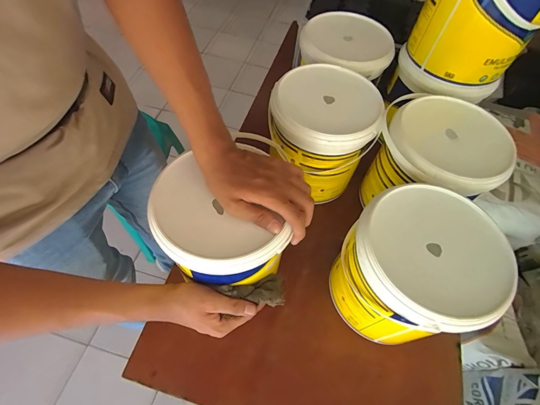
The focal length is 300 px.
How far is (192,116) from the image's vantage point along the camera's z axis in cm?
34.8

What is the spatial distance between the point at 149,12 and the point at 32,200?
261 millimetres

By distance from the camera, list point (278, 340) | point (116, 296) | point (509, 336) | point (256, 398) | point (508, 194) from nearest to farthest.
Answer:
1. point (116, 296)
2. point (256, 398)
3. point (278, 340)
4. point (509, 336)
5. point (508, 194)

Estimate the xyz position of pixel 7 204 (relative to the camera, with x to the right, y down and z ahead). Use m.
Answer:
(-0.305, 0.002, 0.346)

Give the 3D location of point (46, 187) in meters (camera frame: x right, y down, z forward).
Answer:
(-0.277, -0.018, 0.368)

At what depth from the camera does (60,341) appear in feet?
3.397

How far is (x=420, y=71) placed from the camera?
532mm

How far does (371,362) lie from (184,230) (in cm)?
34.8

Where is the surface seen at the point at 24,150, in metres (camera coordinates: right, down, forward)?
(-0.270, -0.057, 0.326)

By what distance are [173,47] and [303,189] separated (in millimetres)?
214

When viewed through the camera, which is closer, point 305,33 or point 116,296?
point 116,296

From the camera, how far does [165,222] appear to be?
349mm

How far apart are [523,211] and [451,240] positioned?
2.486 feet

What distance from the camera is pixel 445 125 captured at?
18.47 inches

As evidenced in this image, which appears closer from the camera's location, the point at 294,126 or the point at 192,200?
the point at 192,200

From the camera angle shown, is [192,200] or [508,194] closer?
[192,200]

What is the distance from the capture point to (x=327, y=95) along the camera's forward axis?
489 mm

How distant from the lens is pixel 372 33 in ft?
1.936

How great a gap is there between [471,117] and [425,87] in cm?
10.6

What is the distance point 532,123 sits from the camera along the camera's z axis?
106.5 centimetres

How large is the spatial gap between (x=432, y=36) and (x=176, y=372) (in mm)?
657

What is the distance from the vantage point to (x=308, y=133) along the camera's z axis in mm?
441

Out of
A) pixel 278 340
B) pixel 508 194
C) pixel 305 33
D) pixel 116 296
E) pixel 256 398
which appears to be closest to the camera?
pixel 116 296
